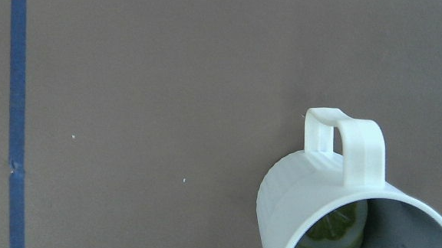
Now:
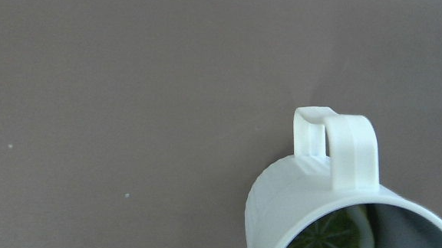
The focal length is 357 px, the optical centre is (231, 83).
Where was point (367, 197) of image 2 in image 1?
moved
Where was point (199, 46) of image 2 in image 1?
[311, 20]
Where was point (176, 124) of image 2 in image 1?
[293, 95]
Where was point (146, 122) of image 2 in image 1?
[265, 94]
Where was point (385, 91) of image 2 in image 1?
out of view
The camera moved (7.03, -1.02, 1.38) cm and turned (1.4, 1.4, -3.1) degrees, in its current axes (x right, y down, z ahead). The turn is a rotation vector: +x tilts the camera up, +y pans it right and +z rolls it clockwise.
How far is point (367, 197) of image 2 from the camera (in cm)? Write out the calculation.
Match in image 1: it moved, so can't triangulate
Depth ≈ 15.1 cm
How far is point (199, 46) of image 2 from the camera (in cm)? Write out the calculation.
Match in image 1: (311, 20)
Lens distortion: small
With the camera's turn undone = (311, 20) rotated by (-1.4, -1.4, 3.1) degrees = (305, 33)
Shift in x = 305 − 199 = 106 px
Pixels from centre = 305 − 231 = 74 px
Depth = (focal length × move right − pixels from centre × move ahead) ÷ shift = (357 × 7.03 − 74 × 1.38) ÷ 106 = (2509.71 − 102.12) ÷ 106 = 2407.59 ÷ 106 = 22.7 cm
